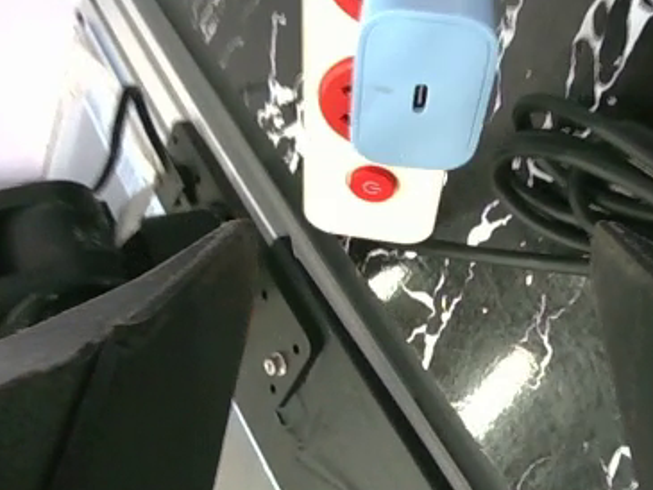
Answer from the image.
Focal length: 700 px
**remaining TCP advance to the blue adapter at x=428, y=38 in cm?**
1.9

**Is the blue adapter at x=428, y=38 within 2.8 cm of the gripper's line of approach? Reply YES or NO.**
NO.

